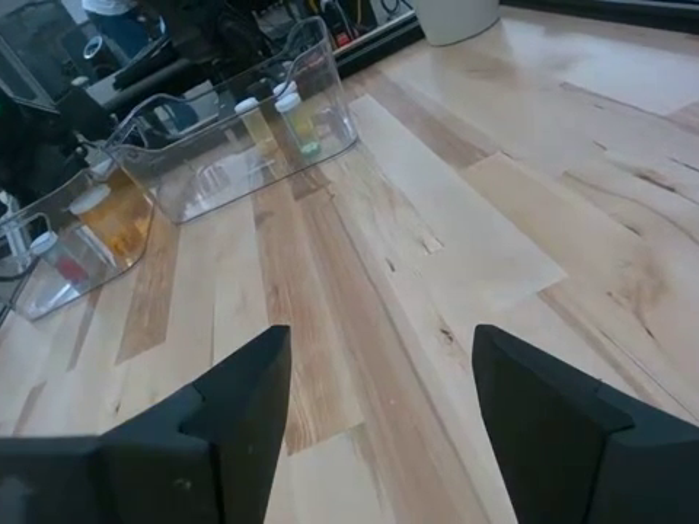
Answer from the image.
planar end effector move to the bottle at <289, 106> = 2in to the left / 1in up.
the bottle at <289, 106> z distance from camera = 19in.
